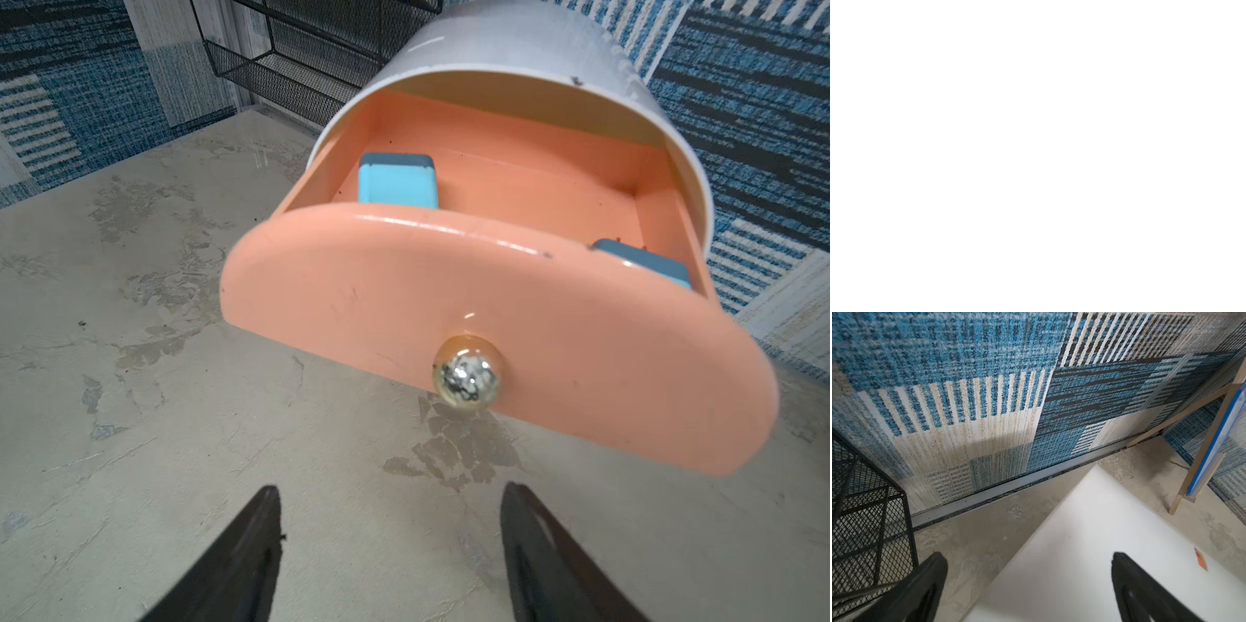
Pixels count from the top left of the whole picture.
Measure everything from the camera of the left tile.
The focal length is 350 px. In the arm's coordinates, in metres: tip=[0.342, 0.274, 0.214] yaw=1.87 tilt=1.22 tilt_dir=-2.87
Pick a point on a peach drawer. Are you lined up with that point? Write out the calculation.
Peach drawer: pixel (494, 302)
Going straight down, the gripper lands at: (369, 601)
Error right in the image ≈ 0.024 m
Error up in the image ≈ 0.040 m
Image right, in the arm's axes = (cos(yaw), sin(yaw)) = (cos(1.87), sin(1.87)) = (-0.295, 0.956)
Image up, in the arm's axes = (-sin(yaw), cos(yaw)) = (-0.956, -0.295)
Move = error right · image right + error up · image up = 0.024 · (-0.295, 0.956) + 0.040 · (-0.956, -0.295) = (-0.045, 0.011) m
Target = tip + move = (0.342, 0.274) + (-0.045, 0.011) = (0.297, 0.285) m
Length of the move = √((-0.045)² + 0.011²) = 0.046 m
Lined up (within 0.02 m)? 0.046 ≥ 0.02, so no
